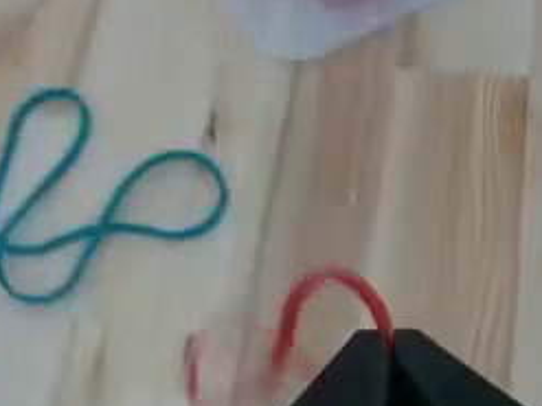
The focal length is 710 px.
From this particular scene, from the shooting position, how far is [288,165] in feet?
0.764

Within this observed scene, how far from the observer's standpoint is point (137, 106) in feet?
0.832

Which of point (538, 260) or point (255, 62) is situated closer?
point (538, 260)

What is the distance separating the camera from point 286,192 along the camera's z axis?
9.01 inches

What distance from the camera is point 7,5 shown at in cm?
28.5

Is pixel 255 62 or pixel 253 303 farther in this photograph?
pixel 255 62

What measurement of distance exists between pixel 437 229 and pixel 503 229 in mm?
20

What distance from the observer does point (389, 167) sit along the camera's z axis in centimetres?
22.6

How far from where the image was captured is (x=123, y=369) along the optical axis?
0.214 metres

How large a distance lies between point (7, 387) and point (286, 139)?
116 mm

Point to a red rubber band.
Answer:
[330,297]

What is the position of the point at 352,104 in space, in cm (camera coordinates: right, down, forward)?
(2.8, -3.3, 23.8)

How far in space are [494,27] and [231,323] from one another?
5.25 inches

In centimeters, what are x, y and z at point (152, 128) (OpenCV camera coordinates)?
(-4.0, -2.5, 24.8)

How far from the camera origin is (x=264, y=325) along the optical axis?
0.695ft

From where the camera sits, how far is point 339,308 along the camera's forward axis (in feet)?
0.688

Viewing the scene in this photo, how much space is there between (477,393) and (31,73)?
22.9 centimetres

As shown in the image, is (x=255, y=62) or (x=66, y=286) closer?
(x=66, y=286)
